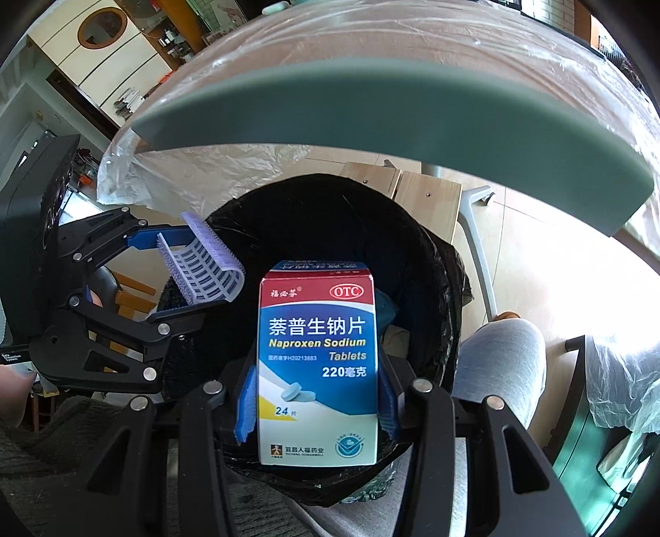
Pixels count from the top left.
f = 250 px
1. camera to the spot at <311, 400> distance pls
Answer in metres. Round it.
Approximately 0.09 metres
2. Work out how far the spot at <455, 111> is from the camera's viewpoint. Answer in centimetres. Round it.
Approximately 5 centimetres
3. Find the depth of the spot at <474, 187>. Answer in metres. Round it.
Approximately 0.83 metres
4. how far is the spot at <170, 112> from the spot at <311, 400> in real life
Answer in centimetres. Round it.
Approximately 17 centimetres
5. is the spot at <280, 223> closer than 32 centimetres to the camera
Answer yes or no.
Yes
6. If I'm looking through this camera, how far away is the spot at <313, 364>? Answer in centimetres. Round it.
Approximately 9 centimetres
